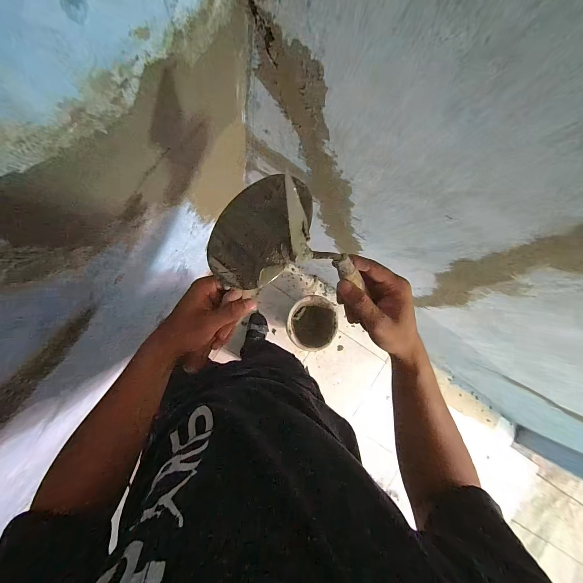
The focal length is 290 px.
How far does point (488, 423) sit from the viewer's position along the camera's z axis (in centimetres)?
177.7

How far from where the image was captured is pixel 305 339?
59.17 inches

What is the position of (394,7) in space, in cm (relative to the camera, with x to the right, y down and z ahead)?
(9.6, -26.7, 26.8)

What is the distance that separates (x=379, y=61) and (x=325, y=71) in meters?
0.080

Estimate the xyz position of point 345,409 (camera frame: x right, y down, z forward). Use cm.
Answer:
(27.3, 59.5, 143.7)

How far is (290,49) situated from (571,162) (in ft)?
1.158

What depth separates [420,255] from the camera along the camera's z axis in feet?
2.224

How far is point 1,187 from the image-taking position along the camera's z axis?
0.209 m

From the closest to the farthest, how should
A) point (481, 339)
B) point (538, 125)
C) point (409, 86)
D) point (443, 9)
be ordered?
point (443, 9), point (538, 125), point (409, 86), point (481, 339)

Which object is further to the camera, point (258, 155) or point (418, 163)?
point (258, 155)

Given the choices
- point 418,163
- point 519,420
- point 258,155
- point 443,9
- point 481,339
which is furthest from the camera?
point 519,420

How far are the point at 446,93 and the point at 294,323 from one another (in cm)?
126.9

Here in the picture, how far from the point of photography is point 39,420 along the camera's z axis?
556 millimetres

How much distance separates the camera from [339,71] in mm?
361

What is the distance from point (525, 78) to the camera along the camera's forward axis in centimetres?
26.3

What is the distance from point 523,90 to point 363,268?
223 millimetres

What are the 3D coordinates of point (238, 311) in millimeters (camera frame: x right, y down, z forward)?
(-66, 26, 359)

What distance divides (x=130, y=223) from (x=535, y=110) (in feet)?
1.633

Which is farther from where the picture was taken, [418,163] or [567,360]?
[567,360]

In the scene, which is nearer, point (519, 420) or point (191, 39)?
point (191, 39)

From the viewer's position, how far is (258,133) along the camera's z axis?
597 mm

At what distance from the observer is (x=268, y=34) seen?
37.0cm

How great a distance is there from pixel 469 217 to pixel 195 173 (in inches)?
18.77
